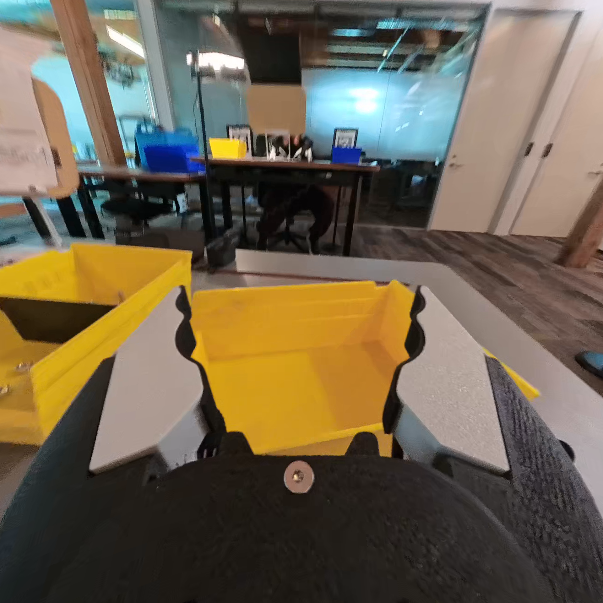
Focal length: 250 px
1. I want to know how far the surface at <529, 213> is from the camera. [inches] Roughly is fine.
145
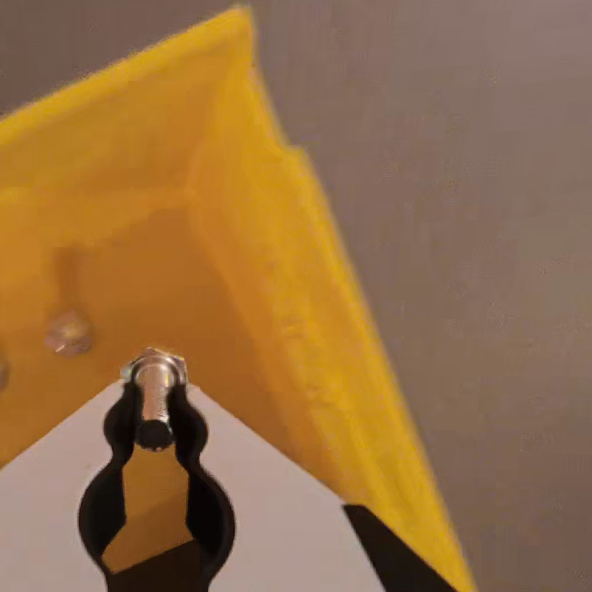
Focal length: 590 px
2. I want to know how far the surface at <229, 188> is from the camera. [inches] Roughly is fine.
8
